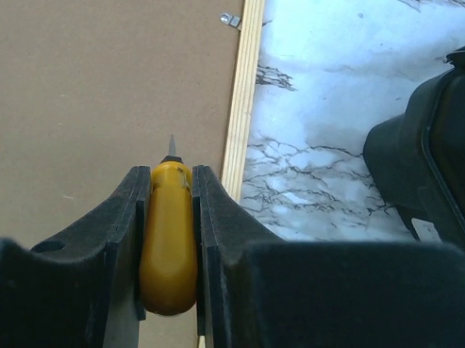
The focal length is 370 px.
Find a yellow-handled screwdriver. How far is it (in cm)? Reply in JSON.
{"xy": [169, 258], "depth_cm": 4.0}
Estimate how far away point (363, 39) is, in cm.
29.0
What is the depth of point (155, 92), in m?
0.277
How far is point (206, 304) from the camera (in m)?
0.030
